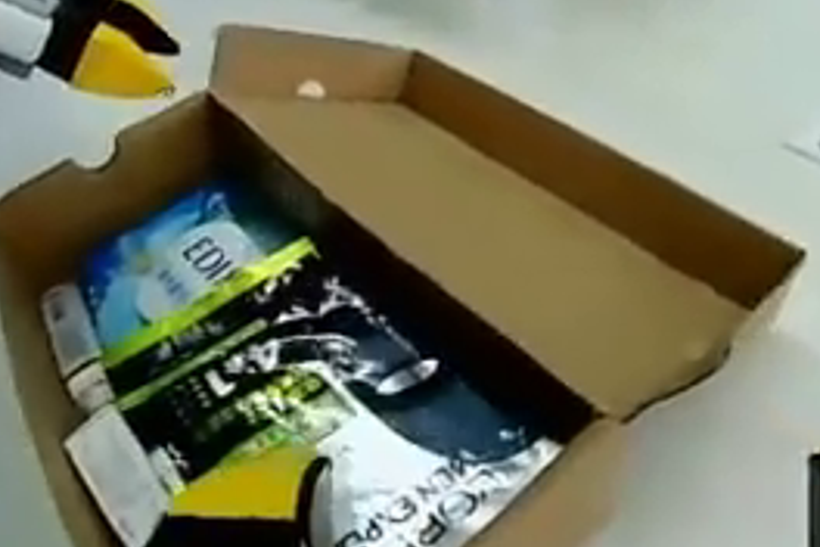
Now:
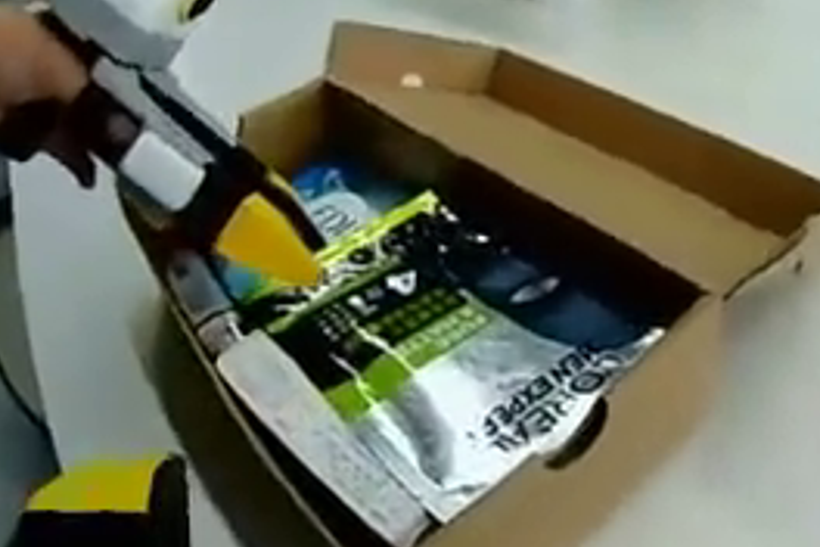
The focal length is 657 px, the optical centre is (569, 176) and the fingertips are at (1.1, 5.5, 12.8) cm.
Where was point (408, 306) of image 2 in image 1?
[267, 387]
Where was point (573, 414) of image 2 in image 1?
out of view
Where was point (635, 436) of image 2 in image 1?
out of view
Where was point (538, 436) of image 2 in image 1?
out of view
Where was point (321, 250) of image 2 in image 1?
[188, 301]
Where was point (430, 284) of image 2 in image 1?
[293, 360]
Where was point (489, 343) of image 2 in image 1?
[349, 446]
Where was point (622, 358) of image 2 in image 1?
[500, 477]
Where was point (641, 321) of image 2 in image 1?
[529, 426]
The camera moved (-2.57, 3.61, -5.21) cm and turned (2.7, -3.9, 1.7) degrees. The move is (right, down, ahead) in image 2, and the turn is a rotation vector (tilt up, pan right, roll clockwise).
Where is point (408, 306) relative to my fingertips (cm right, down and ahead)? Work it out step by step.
Match in image 1: (267, 387)
Lens distortion: too large to triangulate
Depth: about 27.0 cm
Right of the camera: about -6.8 cm
Down from the camera: about 5.5 cm
From the fingertips = (right, down, depth) - fingertips = (-6.8, 5.5, 27.0) - (1.1, 5.5, 12.8) = (-7.9, 0.0, 14.2) cm
Between the fingers? no
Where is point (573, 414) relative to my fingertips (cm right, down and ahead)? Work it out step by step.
Match in image 1: out of view, so can't triangulate
Depth: about 22.1 cm
Right of the camera: about 0.1 cm
Down from the camera: about 8.4 cm
From the fingertips = (right, down, depth) - fingertips = (0.1, 8.4, 22.1) - (1.1, 5.5, 12.8) = (-1.0, 2.9, 9.3) cm
Between the fingers? no
